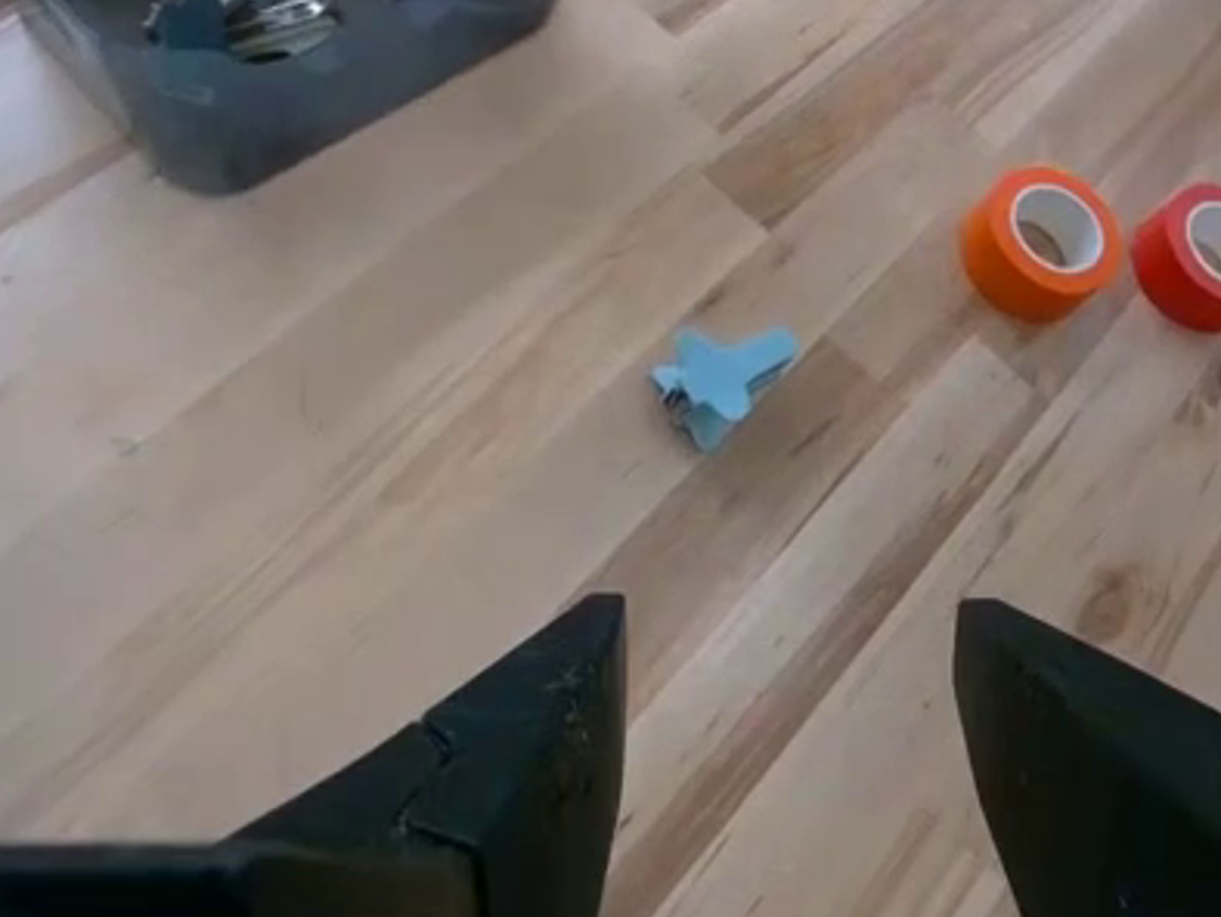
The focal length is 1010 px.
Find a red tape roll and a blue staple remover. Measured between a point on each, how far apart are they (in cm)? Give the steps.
Red tape roll: pixel (1207, 240), depth: about 45.0 cm
Blue staple remover: pixel (717, 376), depth: about 35.6 cm
Difference across the image: about 23.4 cm
Depth difference = 45.0 - 35.6 = 9.4 cm
Distance = sqrt(difference across the image^2 + depth difference^2) = sqrt(23.4^2 + 9.4^2) = 25.2 cm
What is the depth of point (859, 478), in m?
0.384
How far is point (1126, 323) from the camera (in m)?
0.444
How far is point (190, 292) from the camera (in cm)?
34.4
